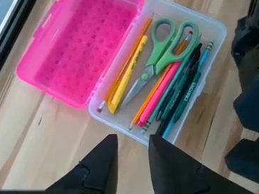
Operator: Depth to the green-handled scissors near x=160, y=49, please. Write numbers in words.
Robot: thirty-seven centimetres
Operator: Distance of point x=96, y=100 from camera < 15 centimetres? True or false?
Robot: false
Operator: What's the as-the-crow-flies distance from point x=55, y=165 to the green-handled scissors near x=160, y=49? Write numbers in words.
Robot: twenty-five centimetres
Operator: Please estimate how far point x=70, y=67 lies from point x=160, y=77. Write numbers in words.
Robot: fifteen centimetres
Operator: Need depth of point x=160, y=77 from the camera. Write numbers in words.
Robot: thirty-seven centimetres
Operator: please estimate depth for point x=201, y=176
Write numbers in words.
Robot: seven centimetres
